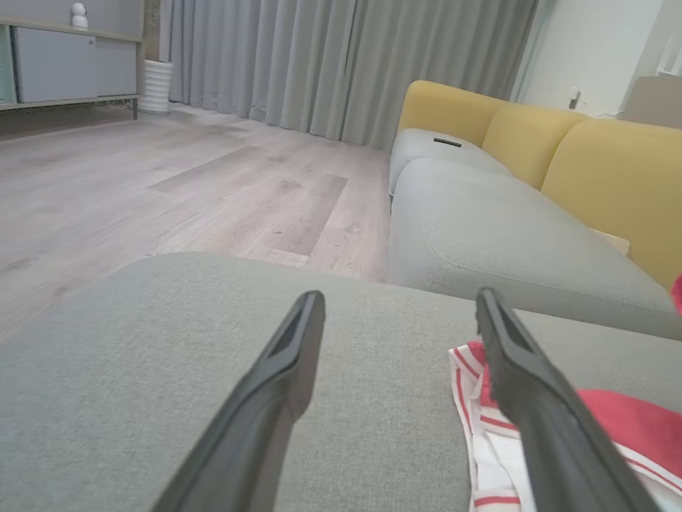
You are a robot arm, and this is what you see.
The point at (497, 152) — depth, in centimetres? Roughly 230.2 centimetres.
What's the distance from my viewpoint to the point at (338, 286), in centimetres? Roughly 46.7 centimetres.
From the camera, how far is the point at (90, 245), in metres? Roughly 1.204 metres.
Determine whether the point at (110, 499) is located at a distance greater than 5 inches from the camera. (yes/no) Yes.
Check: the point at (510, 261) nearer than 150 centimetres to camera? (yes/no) Yes.
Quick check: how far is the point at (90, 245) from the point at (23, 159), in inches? Roughly 34.5 inches.
